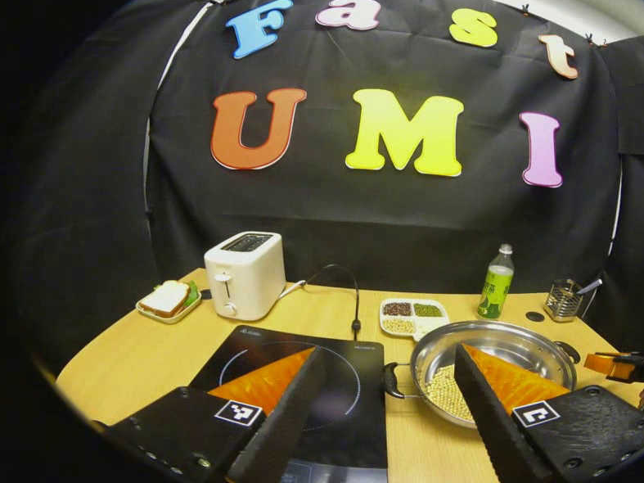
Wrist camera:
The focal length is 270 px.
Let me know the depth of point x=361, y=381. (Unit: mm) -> 313mm
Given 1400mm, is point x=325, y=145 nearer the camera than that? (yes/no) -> yes
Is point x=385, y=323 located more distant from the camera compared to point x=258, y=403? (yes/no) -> yes
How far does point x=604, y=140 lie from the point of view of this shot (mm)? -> 446mm
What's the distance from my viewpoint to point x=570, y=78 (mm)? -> 437mm
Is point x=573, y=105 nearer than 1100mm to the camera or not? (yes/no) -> yes
